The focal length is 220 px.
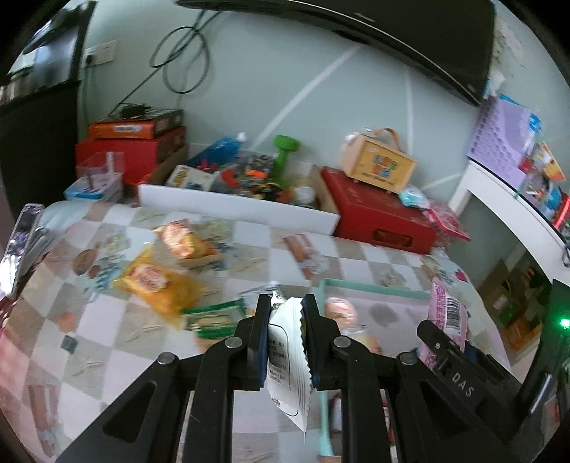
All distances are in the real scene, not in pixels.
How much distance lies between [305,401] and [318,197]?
1.796 feet

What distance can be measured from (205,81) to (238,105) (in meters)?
0.13

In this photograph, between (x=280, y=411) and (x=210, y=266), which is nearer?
(x=280, y=411)

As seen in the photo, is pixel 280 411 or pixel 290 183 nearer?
pixel 280 411

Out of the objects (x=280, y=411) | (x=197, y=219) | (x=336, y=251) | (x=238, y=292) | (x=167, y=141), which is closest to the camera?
(x=280, y=411)

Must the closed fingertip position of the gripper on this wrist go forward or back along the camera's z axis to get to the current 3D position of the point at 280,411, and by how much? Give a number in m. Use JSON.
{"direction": "forward", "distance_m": 0.047}

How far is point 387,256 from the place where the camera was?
1.399 ft

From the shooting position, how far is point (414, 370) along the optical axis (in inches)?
2.23

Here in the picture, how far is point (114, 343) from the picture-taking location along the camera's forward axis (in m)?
0.17

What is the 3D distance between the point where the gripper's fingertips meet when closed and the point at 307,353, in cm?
5.4

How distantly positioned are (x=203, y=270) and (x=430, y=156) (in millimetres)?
837

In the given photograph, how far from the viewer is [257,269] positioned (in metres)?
0.32

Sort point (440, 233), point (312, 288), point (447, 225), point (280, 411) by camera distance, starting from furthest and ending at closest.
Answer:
1. point (440, 233)
2. point (447, 225)
3. point (312, 288)
4. point (280, 411)

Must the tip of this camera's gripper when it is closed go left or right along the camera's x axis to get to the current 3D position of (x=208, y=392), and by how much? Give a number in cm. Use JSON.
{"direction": "left", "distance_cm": 2.2}

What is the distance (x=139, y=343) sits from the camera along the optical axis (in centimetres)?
18.8

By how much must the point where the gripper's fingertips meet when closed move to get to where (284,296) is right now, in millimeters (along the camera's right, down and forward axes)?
(0, 35, 164)

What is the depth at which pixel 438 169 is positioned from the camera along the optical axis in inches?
26.60

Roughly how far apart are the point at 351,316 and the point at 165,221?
1.056 feet

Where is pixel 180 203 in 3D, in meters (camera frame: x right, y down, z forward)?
(-0.199, -0.080, 0.381)

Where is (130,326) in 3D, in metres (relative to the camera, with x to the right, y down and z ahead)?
(-0.179, 0.095, 0.197)

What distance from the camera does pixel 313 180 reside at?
643mm

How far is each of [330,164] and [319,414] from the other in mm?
675

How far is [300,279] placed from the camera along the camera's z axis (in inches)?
12.92

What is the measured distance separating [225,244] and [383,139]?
1.968ft

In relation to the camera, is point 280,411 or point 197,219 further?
point 197,219

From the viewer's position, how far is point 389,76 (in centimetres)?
47.4

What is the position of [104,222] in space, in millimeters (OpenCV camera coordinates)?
(-317, -40, 290)
